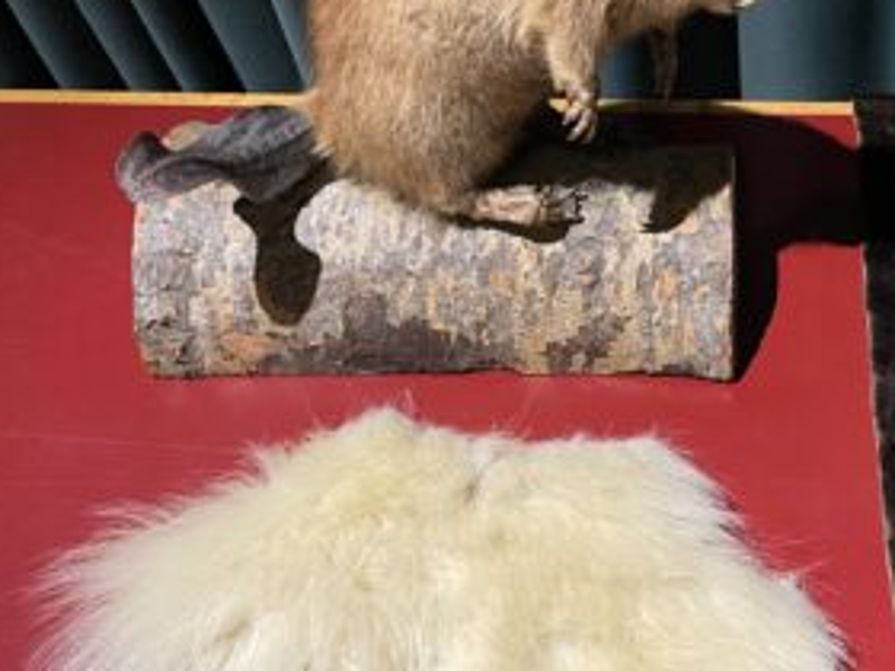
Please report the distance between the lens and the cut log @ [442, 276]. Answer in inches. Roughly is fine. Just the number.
55
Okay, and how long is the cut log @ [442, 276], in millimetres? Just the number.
460
